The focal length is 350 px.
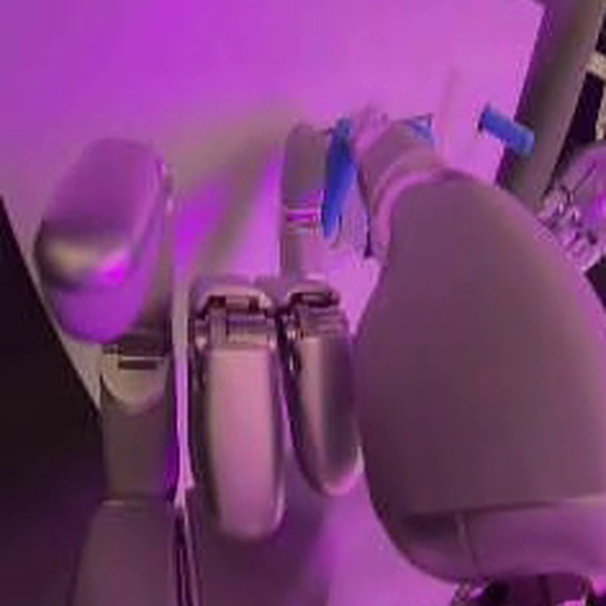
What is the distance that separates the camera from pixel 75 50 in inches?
3.18

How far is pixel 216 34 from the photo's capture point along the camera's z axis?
10.5 centimetres

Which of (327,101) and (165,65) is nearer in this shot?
(165,65)

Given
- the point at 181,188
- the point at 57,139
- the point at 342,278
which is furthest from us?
the point at 342,278

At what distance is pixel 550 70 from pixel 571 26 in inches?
2.98

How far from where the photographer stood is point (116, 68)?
91mm

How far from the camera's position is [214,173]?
0.436 feet

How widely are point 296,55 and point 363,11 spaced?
3.9 centimetres

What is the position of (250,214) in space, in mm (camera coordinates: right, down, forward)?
(-24, -31, 155)

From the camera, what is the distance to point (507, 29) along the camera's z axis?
0.213 metres

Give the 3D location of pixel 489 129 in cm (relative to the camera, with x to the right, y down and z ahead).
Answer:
(14.2, -10.6, 22.9)

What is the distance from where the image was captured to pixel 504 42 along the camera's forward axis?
0.218 meters

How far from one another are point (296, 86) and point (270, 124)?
0.056 feet

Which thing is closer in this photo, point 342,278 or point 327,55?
point 327,55

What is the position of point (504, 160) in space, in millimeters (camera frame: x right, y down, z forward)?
(232, -129, 345)

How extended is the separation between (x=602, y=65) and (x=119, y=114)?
1.740 metres

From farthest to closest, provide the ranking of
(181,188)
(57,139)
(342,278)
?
(342,278) → (181,188) → (57,139)

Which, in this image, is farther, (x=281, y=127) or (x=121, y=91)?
(x=281, y=127)

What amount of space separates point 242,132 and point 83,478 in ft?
0.566

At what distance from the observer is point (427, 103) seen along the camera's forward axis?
0.195m

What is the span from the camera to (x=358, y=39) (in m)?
0.140

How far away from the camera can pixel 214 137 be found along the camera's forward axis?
0.125m

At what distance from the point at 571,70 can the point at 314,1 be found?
1.738 ft
